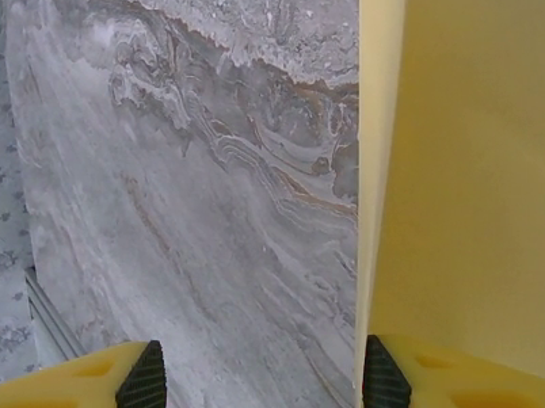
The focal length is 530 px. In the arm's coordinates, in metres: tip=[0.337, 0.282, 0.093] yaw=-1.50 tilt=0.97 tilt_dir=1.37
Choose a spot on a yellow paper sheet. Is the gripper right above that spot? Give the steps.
Yellow paper sheet: at (534, 255)
Spot straight below the gripper: (508, 254)
Error right in the picture: about 0.006 m
Error up in the picture: about 0.002 m
Picture right, in the arm's axes = (cos(yaw), sin(yaw)) = (cos(-1.50), sin(-1.50)) = (0.071, -0.997)
Picture up, in the arm's axes = (-sin(yaw), cos(yaw)) = (0.997, 0.071)
Move = error right * picture right + error up * picture up = 0.006 * (0.071, -0.997) + 0.002 * (0.997, 0.071) = (0.002, -0.006) m
Target = tip + move = (0.337, 0.282) + (0.002, -0.006) = (0.339, 0.276) m
Length of the move = sqrt(0.002^2 + (-0.006)^2) = 0.006 m
Lined up (within 0.02 m)? 0.006 < 0.02, so yes
